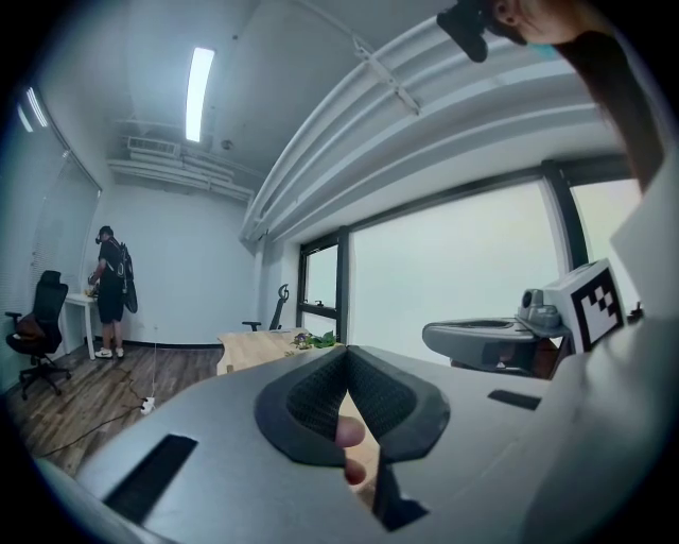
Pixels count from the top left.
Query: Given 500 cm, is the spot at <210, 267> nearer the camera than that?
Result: yep
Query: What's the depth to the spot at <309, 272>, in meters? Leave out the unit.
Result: 2.216
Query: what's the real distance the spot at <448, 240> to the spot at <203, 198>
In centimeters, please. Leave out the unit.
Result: 362.9
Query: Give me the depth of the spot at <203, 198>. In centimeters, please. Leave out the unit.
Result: 220.5
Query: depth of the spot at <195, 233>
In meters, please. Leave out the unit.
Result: 2.132
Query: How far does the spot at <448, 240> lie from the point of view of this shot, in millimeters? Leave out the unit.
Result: 942
